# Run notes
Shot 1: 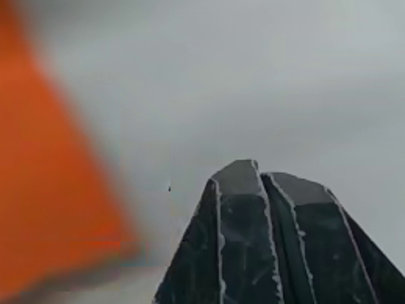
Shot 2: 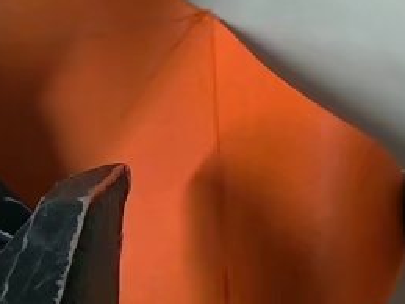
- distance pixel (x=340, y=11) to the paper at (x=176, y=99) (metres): 0.038
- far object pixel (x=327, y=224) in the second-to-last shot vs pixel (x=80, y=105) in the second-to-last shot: pixel (x=80, y=105) in the second-to-last shot
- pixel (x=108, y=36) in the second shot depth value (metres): 0.139
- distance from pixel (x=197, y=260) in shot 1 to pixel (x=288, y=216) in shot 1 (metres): 0.013
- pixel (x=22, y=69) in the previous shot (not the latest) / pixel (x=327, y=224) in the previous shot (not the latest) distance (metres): 0.142
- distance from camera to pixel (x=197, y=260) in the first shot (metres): 0.070
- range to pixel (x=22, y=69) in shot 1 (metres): 0.192
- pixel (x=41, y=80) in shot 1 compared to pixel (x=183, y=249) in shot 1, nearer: pixel (x=183, y=249) in shot 1
